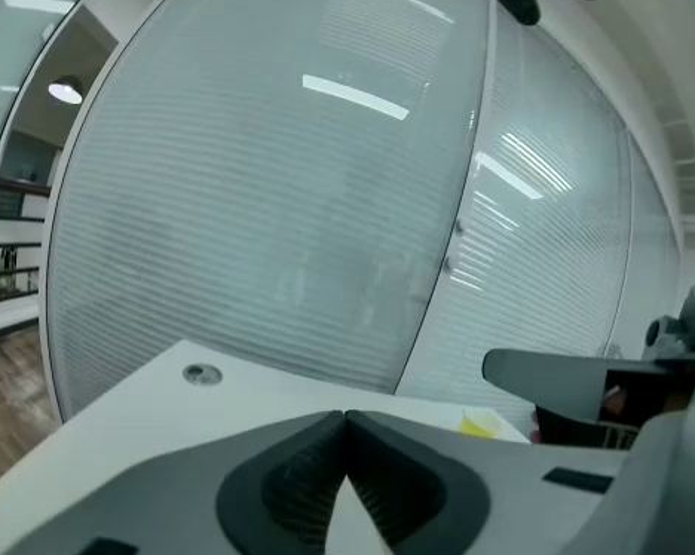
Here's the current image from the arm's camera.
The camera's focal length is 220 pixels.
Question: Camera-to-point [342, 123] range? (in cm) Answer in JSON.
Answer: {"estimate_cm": 46.5}

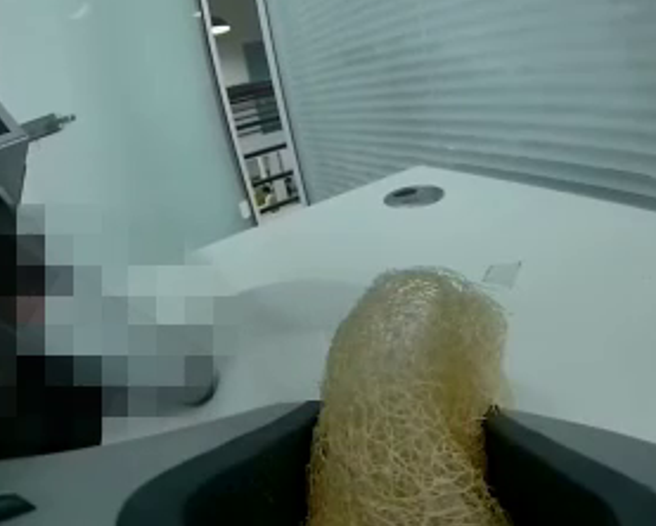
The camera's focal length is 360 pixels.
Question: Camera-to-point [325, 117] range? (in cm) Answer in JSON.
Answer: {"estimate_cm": 78.2}

